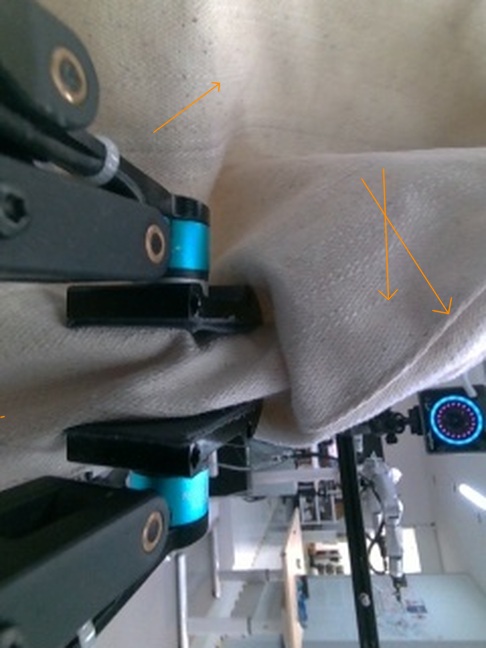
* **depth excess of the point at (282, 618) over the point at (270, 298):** 233.6 cm
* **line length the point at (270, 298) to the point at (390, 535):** 264.3 cm
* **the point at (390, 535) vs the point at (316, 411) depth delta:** 225.9 cm
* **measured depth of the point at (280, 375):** 9.4 cm
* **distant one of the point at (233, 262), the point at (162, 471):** the point at (233, 262)
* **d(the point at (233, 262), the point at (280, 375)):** 2.9 cm
